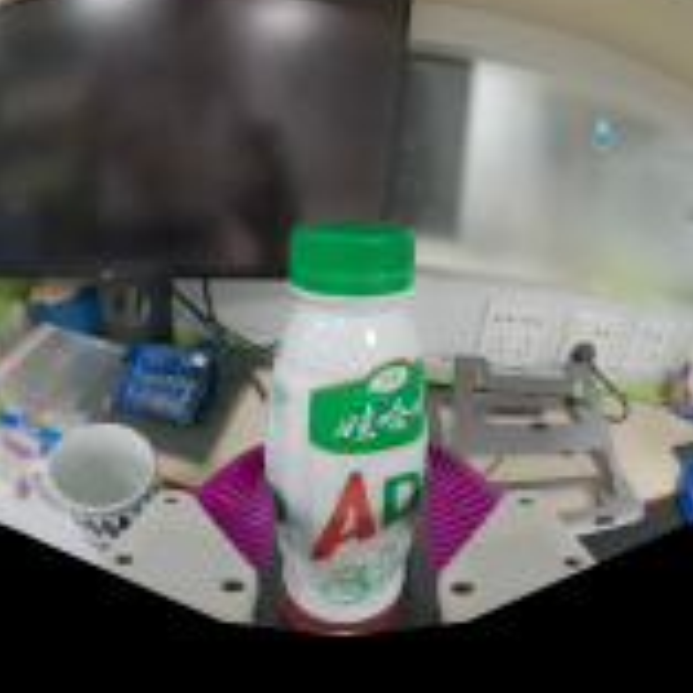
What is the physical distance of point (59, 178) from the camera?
267mm

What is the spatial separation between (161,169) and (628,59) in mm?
564

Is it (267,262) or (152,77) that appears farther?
(267,262)

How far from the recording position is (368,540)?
11.2 centimetres

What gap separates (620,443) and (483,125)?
432 millimetres

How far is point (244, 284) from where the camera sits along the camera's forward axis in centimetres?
46.2

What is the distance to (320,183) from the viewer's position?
335 mm

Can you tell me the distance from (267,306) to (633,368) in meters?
0.529

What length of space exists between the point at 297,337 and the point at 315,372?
0.011m

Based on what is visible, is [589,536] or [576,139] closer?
[589,536]

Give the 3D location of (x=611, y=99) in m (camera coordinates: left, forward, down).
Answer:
(-0.341, 0.320, -0.293)

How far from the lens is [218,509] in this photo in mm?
98

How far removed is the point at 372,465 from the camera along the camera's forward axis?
103 millimetres

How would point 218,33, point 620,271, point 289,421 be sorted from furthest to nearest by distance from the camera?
1. point 620,271
2. point 218,33
3. point 289,421

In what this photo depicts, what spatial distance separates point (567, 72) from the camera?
0.308 meters

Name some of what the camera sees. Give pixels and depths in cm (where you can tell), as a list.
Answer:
- green screw cap (355, 258)
- cluttered desk (558, 456)
- white cup (103, 474): 23.5 cm
- bottle (355, 434): 10.0 cm
- dark monitor (183, 116): 27.4 cm

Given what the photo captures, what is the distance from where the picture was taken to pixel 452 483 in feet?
0.370

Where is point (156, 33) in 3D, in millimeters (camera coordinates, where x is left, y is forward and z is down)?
(174, 223, -269)
